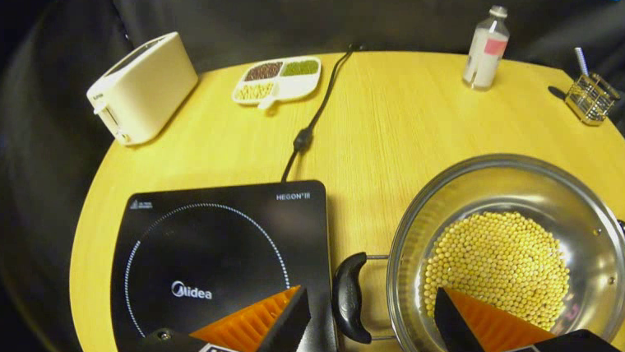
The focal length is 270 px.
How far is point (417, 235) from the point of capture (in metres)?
0.22

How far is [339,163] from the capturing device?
33.7 cm

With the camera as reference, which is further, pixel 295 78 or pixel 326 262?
pixel 295 78

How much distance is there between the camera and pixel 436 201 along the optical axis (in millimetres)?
220

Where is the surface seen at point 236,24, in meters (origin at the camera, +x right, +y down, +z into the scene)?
(-0.185, -0.363, 0.464)

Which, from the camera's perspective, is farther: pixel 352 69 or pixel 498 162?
pixel 352 69

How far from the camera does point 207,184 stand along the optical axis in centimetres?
34.5

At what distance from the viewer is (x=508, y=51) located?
0.43 meters

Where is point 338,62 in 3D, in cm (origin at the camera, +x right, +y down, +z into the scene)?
(4.0, -24.9, 46.8)

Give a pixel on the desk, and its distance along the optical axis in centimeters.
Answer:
(389,122), 36.9 centimeters

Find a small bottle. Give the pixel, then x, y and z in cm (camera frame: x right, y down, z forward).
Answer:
(486,48), at (27.4, -25.3, 32.0)

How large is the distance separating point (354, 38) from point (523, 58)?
16.83 inches

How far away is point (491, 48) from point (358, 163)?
1.061 ft

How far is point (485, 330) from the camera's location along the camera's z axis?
7.8cm

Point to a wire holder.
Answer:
[591,97]

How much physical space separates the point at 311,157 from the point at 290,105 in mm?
132

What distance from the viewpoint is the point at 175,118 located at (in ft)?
1.53

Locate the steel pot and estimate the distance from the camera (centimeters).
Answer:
[586, 229], 16.4 centimeters

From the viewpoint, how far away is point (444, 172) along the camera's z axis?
0.720 ft

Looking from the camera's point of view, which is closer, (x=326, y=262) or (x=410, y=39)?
(x=326, y=262)

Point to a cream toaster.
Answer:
(141,87)

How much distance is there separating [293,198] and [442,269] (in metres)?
0.17

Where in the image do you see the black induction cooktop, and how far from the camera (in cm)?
(216, 254), 23.1 cm
